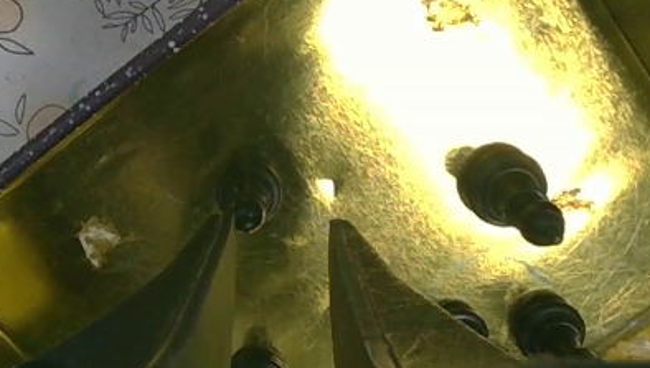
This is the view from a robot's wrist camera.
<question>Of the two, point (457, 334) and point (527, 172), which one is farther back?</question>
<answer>point (527, 172)</answer>
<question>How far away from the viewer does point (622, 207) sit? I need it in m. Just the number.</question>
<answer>0.185</answer>
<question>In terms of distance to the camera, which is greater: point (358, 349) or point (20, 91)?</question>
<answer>point (20, 91)</answer>
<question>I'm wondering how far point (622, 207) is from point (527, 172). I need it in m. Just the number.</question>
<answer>0.031</answer>
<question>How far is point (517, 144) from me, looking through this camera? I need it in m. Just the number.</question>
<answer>0.179</answer>
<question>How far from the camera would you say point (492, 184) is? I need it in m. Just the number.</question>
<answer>0.173</answer>
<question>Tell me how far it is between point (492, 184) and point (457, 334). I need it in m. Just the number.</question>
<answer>0.091</answer>
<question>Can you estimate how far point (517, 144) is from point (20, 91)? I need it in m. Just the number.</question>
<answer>0.123</answer>
